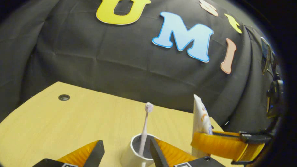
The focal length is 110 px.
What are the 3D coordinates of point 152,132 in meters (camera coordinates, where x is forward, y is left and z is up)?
(0.420, -0.026, -0.244)

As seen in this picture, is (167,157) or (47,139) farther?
(47,139)

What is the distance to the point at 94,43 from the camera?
1.790 feet

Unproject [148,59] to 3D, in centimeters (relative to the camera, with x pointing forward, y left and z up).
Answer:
(62.9, -0.4, 16.8)

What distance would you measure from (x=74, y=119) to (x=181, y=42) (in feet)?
2.457

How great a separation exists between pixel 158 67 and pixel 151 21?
1.116 feet

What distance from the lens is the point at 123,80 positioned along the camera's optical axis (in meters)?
0.642

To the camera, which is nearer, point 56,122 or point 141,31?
point 56,122

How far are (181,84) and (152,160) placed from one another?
616 mm

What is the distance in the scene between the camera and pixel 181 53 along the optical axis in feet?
2.151

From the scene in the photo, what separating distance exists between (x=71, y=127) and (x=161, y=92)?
0.582 meters

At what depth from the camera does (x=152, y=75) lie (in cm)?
66.3

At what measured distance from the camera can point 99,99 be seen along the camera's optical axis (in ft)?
1.768

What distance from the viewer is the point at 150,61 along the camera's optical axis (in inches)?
24.98

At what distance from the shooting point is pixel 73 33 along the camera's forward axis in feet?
1.608

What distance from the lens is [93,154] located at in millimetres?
78
